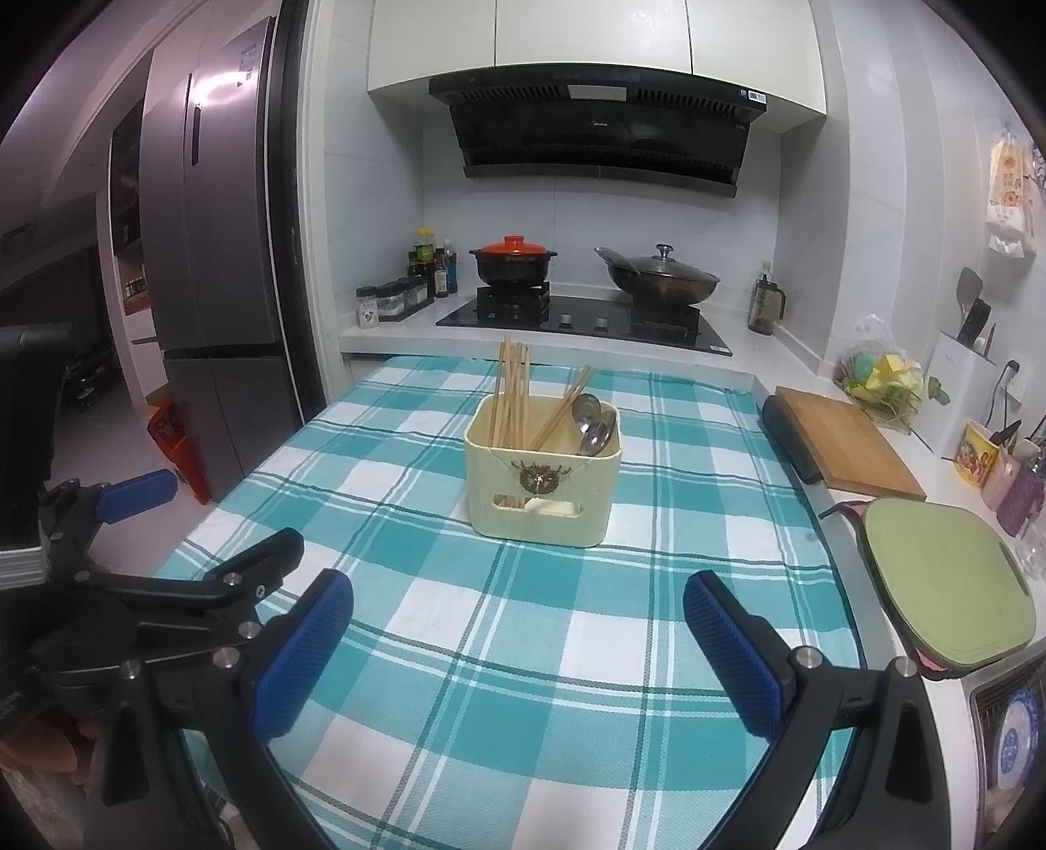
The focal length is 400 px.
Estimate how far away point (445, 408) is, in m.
0.717
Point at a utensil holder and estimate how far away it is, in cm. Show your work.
Pixel: (564, 491)
Opposite edges: (466, 466), (616, 477)
Size in pixels = sqrt((616 - 466)**2 + (477 - 466)**2) = 150 px
Physical size ~ 15.2 cm
Distance = focal length * physical size / size in pixels = 400 * 15.2 / 150 = 40.5 cm
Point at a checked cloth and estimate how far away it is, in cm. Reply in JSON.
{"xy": [503, 695], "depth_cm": 29.3}
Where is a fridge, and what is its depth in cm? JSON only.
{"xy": [241, 385], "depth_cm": 106.0}
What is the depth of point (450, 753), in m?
0.245
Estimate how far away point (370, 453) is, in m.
0.594
